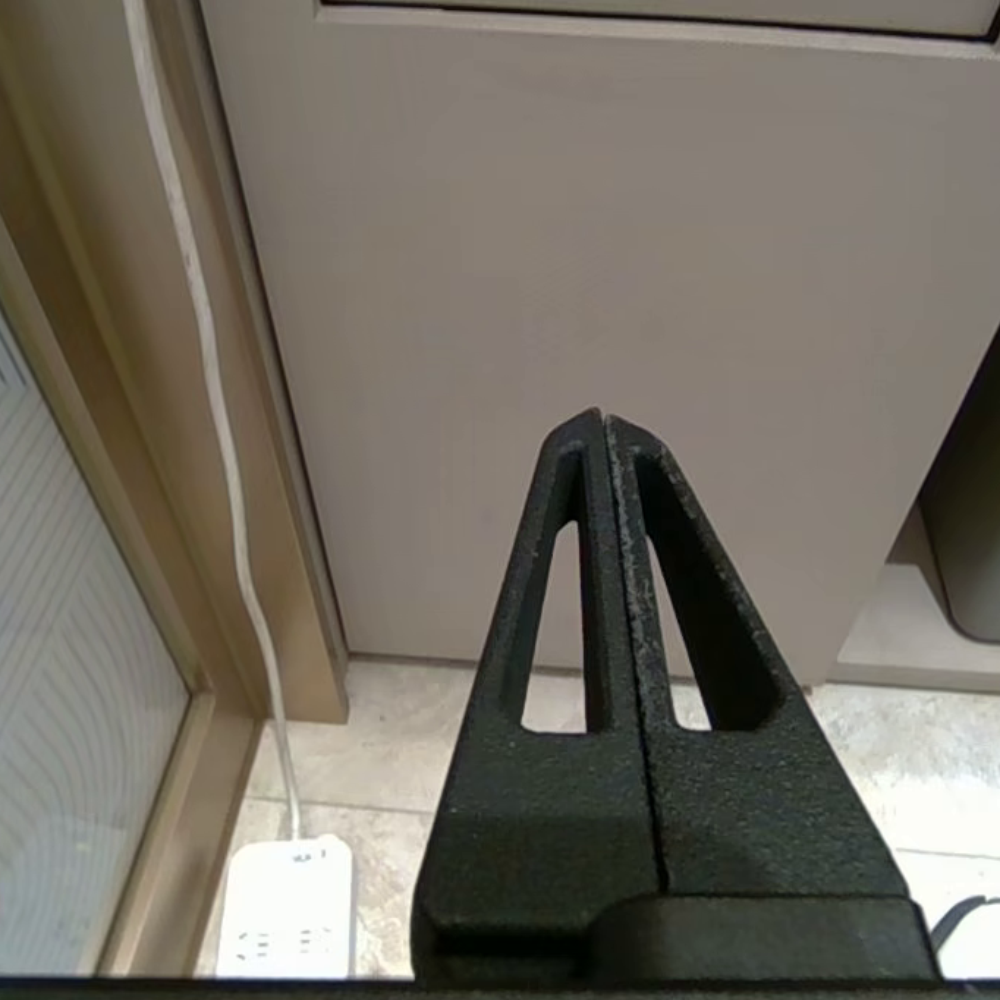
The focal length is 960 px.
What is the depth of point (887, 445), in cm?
60.4
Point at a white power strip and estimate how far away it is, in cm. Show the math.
Position in the image: (289, 921)
Edges: (223, 905), (352, 908)
Span in the image = √((352 - 223)² + (908 - 905)²) = 129 px
Physical span ≈ 9.7 cm
Depth = focal length · physical span / span in the image = 960 · 9.7 / 129 = 72.2 cm
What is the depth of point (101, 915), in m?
0.603
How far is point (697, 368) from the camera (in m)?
0.572
